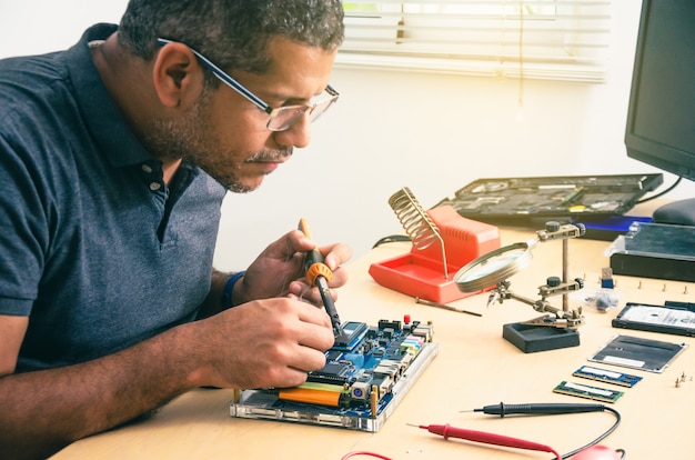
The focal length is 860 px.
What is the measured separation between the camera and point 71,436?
1.11 m

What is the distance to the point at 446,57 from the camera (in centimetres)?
261

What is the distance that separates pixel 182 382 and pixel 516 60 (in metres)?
1.68

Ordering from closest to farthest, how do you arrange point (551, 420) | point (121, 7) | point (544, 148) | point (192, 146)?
point (551, 420) → point (192, 146) → point (544, 148) → point (121, 7)

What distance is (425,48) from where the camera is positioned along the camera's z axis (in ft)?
8.68

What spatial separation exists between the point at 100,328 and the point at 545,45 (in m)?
1.64

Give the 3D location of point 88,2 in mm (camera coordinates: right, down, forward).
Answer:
(-877, -768, 2908)

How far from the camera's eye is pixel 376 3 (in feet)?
8.98

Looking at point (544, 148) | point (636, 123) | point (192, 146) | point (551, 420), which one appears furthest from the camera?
point (544, 148)

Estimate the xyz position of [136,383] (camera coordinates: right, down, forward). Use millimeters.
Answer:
(-280, 204, 1139)

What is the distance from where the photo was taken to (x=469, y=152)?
2605 millimetres

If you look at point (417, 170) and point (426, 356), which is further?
point (417, 170)

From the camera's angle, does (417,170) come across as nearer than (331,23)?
No

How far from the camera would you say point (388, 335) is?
4.29ft

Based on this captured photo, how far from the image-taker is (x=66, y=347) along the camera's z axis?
127 cm

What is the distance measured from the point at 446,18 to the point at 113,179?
5.21 ft

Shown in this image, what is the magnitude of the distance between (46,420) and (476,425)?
55 cm

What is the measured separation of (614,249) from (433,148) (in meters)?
1.04

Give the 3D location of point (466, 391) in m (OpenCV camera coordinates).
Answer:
(0.17, 0.23, 1.20)

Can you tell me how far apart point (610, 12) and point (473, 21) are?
0.41 metres

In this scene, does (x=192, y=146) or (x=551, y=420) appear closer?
(x=551, y=420)

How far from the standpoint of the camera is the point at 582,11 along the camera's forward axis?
95.3 inches

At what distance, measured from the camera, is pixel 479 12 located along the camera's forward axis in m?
2.56
